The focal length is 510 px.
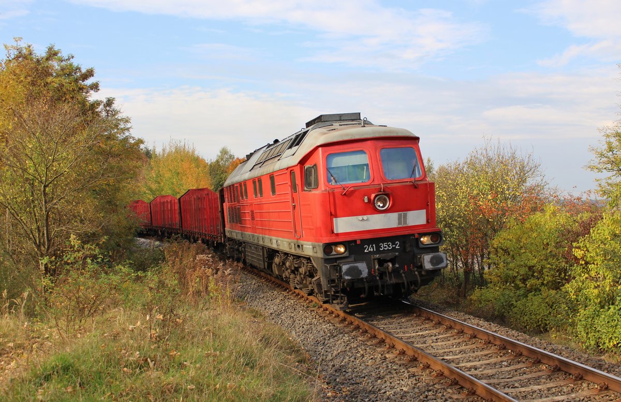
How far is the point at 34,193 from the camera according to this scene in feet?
36.9

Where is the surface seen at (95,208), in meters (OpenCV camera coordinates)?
(-6.72, 0.24, 16.03)

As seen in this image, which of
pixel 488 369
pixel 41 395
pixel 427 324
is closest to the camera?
pixel 41 395

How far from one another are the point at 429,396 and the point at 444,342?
2.00 meters

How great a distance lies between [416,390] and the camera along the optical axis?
20.0 feet

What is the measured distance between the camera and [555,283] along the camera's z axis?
40.7 ft

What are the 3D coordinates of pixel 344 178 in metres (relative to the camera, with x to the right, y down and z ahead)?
(0.63, -0.41, 9.38)

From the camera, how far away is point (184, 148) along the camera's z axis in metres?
55.4

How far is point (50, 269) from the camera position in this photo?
1092 cm

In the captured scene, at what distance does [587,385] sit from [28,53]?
69.0 feet

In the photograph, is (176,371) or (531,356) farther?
(531,356)

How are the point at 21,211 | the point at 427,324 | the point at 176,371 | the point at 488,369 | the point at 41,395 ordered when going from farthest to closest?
the point at 21,211 > the point at 427,324 > the point at 488,369 > the point at 176,371 > the point at 41,395

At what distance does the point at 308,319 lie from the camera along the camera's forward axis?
33.4 feet

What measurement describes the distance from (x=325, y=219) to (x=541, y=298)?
5.94 metres

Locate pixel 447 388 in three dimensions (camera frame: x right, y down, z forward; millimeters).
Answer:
(1616, 2211, 6059)

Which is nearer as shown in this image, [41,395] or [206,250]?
[41,395]

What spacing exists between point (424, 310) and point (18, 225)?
9272mm

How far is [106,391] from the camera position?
186 inches

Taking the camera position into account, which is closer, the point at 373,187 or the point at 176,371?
the point at 176,371

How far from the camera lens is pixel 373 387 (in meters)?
6.43

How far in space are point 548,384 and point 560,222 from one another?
26.2 feet

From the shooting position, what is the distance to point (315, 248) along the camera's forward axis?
9.36 meters

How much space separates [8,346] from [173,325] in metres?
1.97
